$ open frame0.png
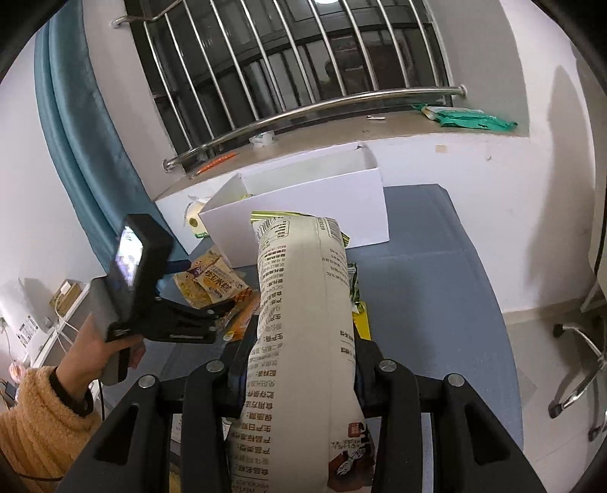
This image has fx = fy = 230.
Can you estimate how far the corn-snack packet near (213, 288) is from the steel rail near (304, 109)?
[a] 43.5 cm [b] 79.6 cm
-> [b]
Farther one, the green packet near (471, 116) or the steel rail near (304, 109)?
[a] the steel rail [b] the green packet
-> [a]
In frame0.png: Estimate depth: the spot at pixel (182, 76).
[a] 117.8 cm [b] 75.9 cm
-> [b]
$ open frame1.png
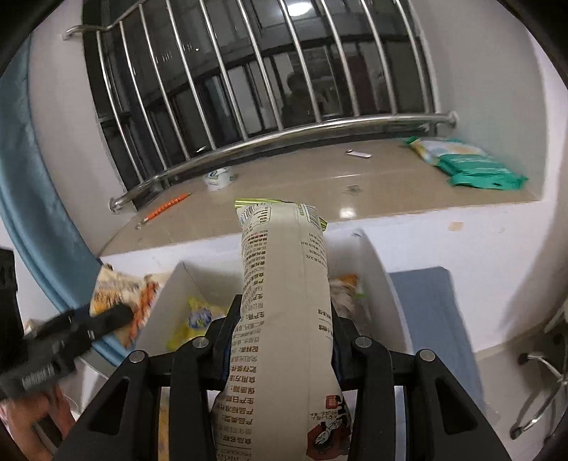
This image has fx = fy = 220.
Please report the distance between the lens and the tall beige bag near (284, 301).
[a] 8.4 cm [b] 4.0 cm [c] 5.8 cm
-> [a]
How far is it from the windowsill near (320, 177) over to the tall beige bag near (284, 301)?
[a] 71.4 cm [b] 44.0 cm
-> [b]
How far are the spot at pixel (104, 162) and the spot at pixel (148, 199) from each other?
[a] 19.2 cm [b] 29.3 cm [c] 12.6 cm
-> [b]
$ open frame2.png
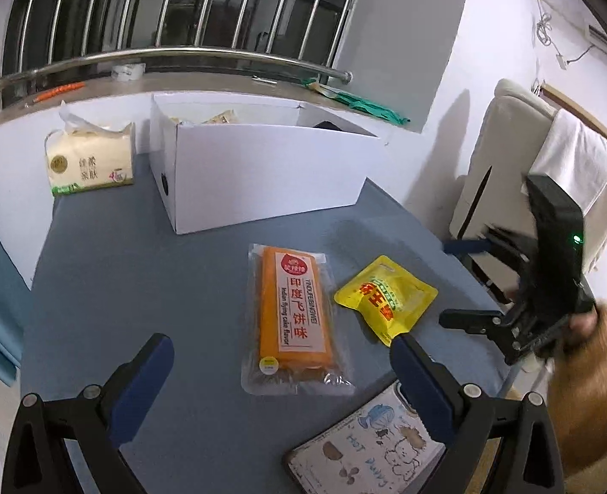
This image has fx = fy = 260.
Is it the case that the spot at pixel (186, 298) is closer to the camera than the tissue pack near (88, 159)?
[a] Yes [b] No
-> [a]
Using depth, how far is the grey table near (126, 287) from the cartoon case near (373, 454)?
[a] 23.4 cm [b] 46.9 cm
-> [a]
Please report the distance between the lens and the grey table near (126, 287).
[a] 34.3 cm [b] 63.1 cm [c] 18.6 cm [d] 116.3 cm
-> [c]
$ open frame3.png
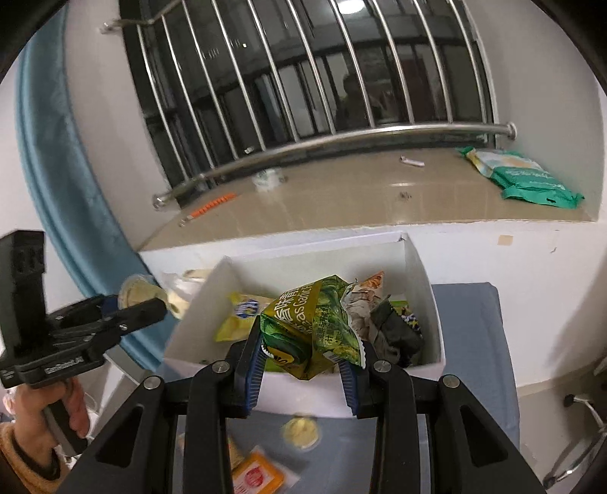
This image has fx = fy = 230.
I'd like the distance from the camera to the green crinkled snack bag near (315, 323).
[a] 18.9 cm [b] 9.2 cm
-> [b]
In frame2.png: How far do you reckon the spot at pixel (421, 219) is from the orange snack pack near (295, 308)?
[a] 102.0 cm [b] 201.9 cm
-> [a]
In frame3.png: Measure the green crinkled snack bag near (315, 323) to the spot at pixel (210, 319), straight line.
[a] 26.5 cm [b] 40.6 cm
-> [a]
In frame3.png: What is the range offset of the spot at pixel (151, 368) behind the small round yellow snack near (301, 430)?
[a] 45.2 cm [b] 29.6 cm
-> [a]
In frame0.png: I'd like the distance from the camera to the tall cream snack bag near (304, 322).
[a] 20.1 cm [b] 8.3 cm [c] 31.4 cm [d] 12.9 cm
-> [b]
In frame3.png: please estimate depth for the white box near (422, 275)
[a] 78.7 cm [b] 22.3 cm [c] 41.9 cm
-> [b]
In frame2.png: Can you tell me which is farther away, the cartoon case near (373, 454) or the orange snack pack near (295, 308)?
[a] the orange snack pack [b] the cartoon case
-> [a]
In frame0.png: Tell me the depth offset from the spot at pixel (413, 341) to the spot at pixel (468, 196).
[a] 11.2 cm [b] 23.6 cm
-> [b]
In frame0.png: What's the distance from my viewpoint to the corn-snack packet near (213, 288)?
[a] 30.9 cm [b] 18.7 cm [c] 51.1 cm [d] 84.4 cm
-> [a]
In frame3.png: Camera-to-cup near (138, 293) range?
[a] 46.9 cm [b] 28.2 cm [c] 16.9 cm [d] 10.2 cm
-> [c]
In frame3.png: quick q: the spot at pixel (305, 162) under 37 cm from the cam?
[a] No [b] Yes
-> [a]
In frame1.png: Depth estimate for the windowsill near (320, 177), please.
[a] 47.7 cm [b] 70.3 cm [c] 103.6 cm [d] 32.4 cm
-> [a]
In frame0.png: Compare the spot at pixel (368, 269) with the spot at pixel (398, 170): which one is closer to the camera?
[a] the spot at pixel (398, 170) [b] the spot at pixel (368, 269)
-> [b]
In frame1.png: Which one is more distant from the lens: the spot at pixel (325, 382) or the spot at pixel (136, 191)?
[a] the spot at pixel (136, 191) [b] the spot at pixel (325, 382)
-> [a]
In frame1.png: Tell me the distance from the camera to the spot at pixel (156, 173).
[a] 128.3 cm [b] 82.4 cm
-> [b]
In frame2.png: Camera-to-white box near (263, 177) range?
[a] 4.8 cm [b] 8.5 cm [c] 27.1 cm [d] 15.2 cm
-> [c]
